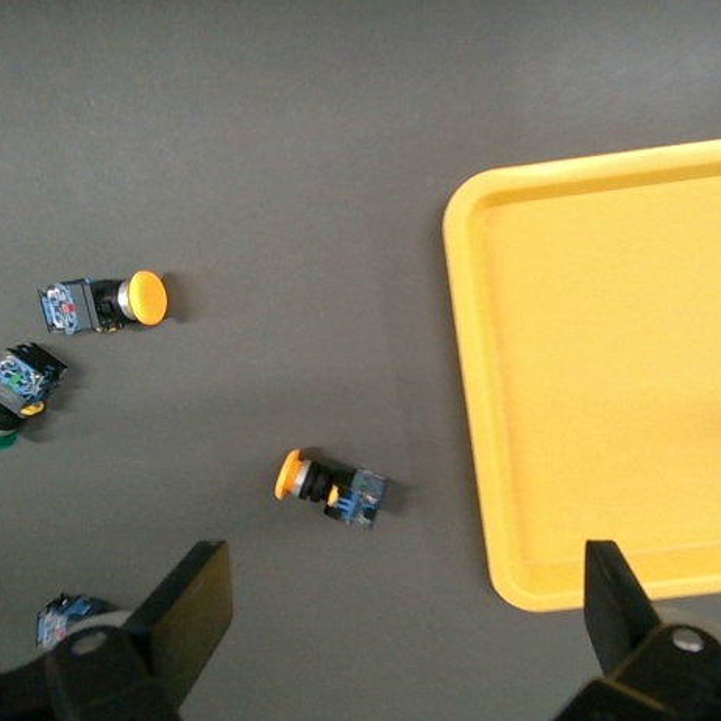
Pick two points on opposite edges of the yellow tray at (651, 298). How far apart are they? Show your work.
Actual span ≈ 33.8 cm
Opposite edges: (639, 150), (697, 594)
Span in pixels = √((697 − 639)² + (594 − 150)²) = 448 px
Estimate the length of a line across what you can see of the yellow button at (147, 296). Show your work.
Actual span ≈ 3.8 cm
Opposite edges: (147, 272), (147, 325)
Span in pixels = 325 − 272 = 53 px
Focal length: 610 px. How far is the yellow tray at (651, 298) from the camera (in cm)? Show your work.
Distance = focal length × actual span / span in pixels = 610 × 33.8 / 448 = 46.0 cm
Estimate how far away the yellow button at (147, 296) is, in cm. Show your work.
Distance = focal length × actual span / span in pixels = 610 × 3.8 / 53 = 43.7 cm
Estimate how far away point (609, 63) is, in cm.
40.7
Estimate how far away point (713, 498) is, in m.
0.478
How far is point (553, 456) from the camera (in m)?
0.472
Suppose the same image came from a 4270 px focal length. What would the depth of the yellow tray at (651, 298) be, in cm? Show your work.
Distance = focal length × actual span / span in pixels = 4270 × 33.8 / 448 = 322.2 cm
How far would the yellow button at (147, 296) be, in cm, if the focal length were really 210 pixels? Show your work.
Distance = focal length × actual span / span in pixels = 210 × 3.8 / 53 = 15.1 cm
